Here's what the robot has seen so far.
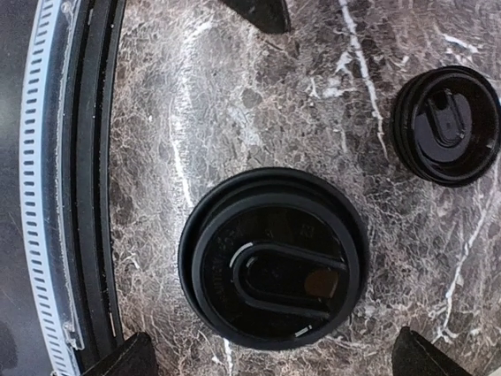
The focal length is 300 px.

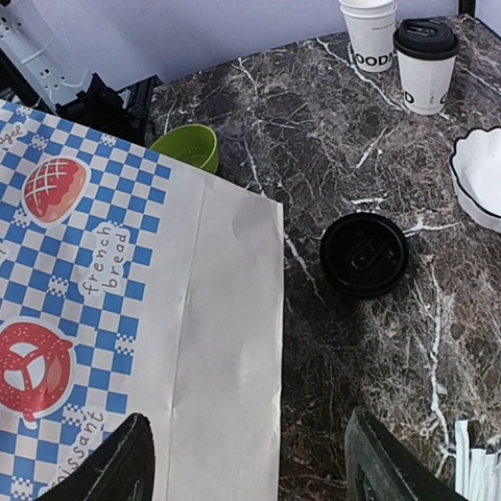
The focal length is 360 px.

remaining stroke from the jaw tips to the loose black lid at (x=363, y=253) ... 0.26 m
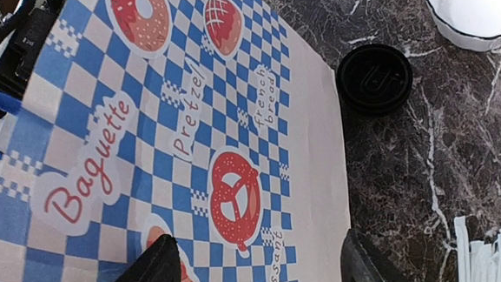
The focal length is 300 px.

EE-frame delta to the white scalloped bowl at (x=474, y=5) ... 0.30 m right; 0.06 m up; 0.29 m forward
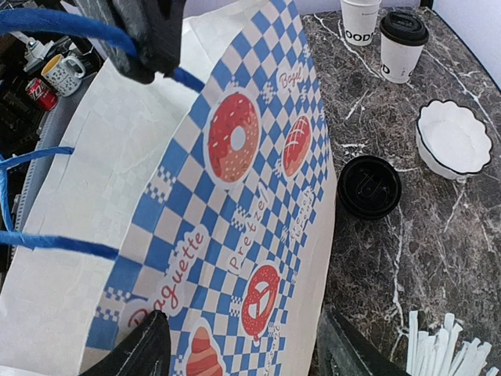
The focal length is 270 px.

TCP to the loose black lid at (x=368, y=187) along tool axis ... 0.25 m
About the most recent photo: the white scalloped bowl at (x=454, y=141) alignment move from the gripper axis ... 0.35 m right; 0.01 m up
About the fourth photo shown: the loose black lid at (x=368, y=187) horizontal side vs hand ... right
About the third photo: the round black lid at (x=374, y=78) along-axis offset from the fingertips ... 0.25 m
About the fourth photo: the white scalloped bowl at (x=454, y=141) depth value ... 0.34 m
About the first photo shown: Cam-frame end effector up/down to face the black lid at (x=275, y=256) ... up
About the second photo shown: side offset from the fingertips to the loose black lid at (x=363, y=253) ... 0.11 m right
